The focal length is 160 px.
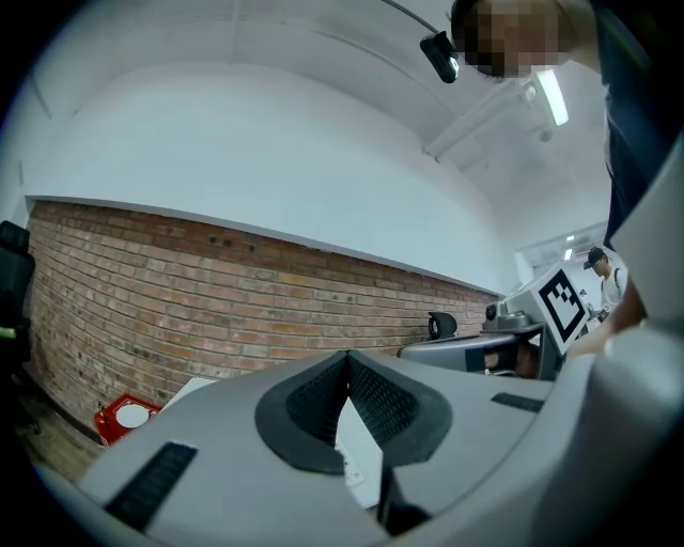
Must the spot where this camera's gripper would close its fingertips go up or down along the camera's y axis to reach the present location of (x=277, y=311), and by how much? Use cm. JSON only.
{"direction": "down", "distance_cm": 12.6}

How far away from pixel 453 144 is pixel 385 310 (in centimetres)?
178.9

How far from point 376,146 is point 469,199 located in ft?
4.88

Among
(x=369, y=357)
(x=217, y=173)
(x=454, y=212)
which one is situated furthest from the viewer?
(x=454, y=212)

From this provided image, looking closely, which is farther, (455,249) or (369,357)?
(455,249)

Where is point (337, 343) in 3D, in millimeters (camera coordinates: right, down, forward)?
(-37, 365, 786)

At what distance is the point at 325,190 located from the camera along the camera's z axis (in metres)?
0.76

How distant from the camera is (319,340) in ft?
2.47

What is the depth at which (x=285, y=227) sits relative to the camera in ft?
2.12

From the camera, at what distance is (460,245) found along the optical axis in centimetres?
125.4

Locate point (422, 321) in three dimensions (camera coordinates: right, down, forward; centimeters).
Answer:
(56.2, 35.0, 106.6)

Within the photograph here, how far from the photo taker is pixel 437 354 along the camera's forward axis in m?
0.12

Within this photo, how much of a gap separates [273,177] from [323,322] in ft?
2.42

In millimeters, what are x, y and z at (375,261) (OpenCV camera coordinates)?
(174, -63, 885)

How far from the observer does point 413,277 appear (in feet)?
3.61

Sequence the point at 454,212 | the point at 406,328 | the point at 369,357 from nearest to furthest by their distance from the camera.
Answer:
the point at 369,357
the point at 406,328
the point at 454,212

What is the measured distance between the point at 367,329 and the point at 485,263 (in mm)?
1659

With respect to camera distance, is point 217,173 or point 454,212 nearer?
point 217,173

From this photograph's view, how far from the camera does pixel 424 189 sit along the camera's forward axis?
1.17m

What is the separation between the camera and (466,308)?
137.2 cm

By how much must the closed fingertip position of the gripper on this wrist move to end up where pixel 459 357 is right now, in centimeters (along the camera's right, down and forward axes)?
(8.9, 1.9, 0.1)

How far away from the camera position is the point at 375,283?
955 millimetres

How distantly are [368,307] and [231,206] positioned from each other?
83.8 cm

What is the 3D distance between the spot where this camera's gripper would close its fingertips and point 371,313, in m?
0.83

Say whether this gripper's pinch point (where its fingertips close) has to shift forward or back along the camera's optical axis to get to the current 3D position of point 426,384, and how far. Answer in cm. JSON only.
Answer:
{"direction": "back", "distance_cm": 5.3}

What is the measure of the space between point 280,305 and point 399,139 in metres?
1.67
